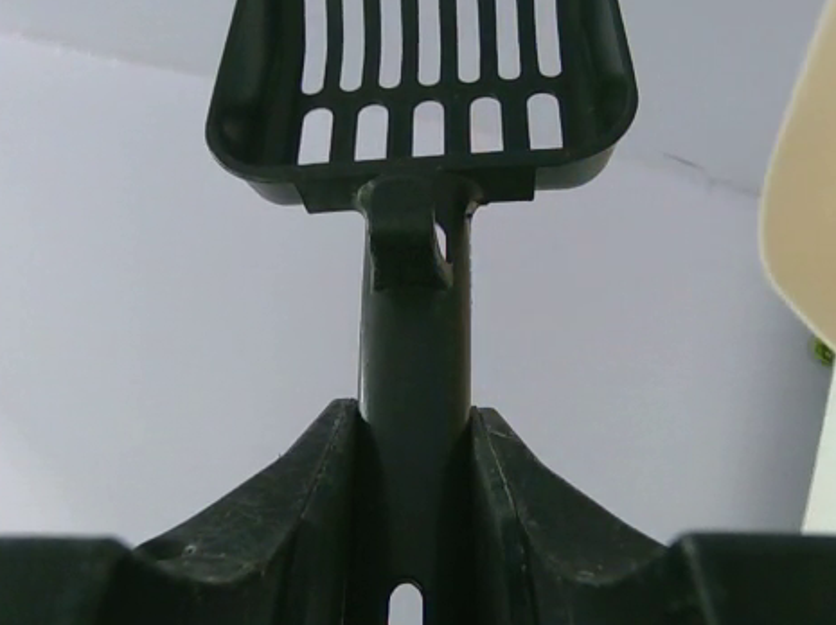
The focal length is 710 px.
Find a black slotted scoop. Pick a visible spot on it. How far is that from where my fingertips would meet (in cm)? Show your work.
Where the fingertips would meet: at (415, 417), depth ≈ 14.9 cm
Black slotted scoop: at (416, 35), depth ≈ 19.4 cm
Ahead = object depth - fingertip depth = 19.4 - 14.9 = 4.5 cm
Right of the fingertips ≈ -0.1 cm
Down from the fingertips ≈ -9.9 cm
Distance = √(ahead² + right² + down²) = √(4.5² + (-0.1)² + (-9.9)²) = 10.9 cm
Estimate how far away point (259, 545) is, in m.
0.07
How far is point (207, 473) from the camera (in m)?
0.64
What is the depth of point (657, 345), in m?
0.68
